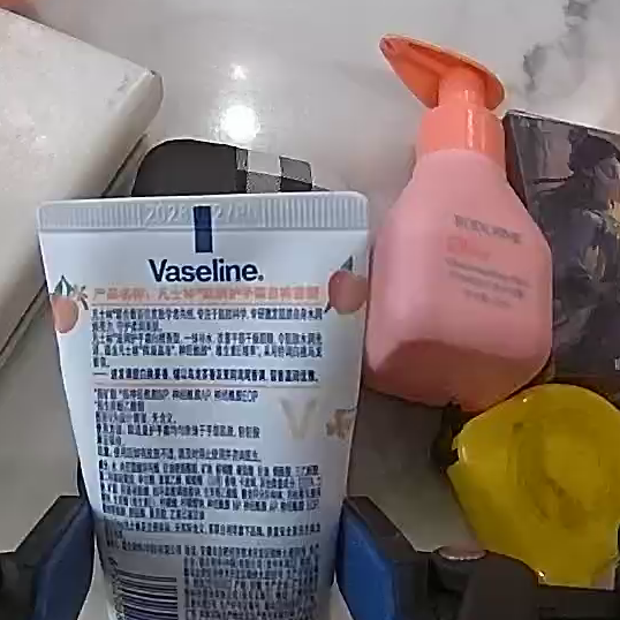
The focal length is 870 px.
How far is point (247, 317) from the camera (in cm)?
13.4
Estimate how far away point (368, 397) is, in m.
0.222
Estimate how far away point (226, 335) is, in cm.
13.5
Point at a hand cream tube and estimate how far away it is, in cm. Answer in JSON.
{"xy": [214, 422], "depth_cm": 13.6}
